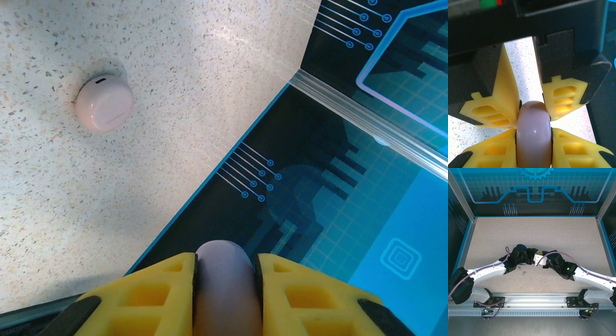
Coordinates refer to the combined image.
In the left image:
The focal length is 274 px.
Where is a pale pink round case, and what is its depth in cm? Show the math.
Location: (104, 103)
Opposite edges: (82, 123), (124, 82)
Apparent size = sqrt((124 - 82)**2 + (123 - 82)**2) = 59 px
Actual size ~ 4.7 cm
Distance = focal length * actual size / apparent size = 274 * 4.7 / 59 = 21.8 cm
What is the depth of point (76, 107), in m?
0.207
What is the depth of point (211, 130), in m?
0.488
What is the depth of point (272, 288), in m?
0.066
